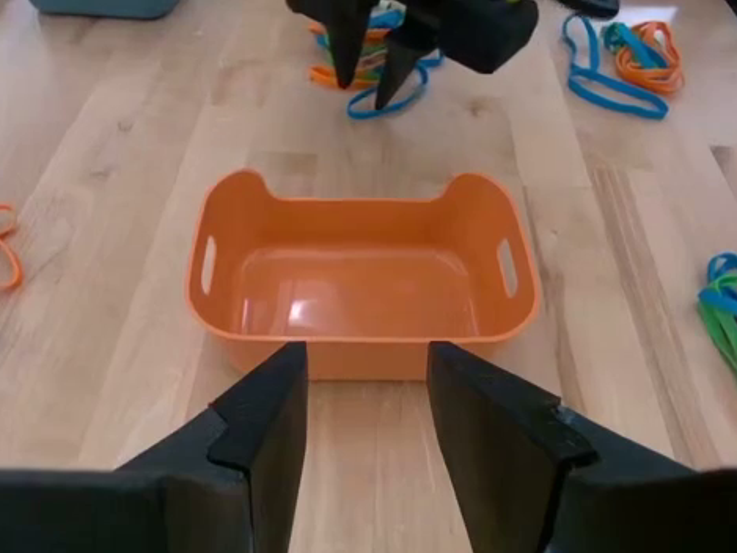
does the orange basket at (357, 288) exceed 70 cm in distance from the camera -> no
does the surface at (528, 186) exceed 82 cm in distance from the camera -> no
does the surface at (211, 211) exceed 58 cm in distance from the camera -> no
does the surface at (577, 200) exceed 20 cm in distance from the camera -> yes
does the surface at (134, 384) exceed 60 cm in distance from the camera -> no
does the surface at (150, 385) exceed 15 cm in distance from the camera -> yes
